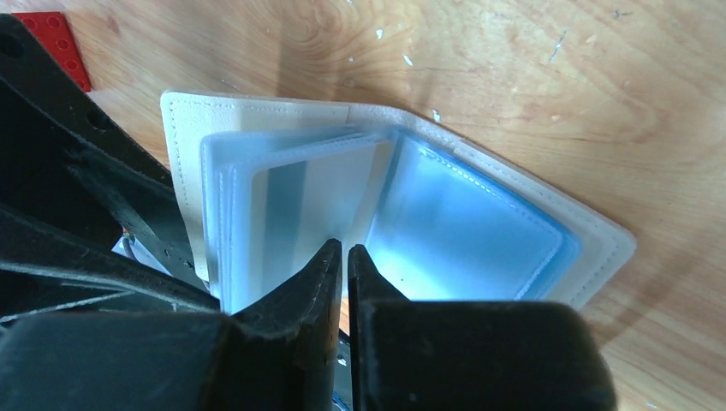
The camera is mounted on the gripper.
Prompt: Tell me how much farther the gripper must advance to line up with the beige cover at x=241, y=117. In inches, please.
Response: 0.4

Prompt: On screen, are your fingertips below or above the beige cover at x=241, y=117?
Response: below

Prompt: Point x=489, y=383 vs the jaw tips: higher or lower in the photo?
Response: lower

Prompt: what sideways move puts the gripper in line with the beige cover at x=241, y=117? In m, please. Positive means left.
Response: 0.031

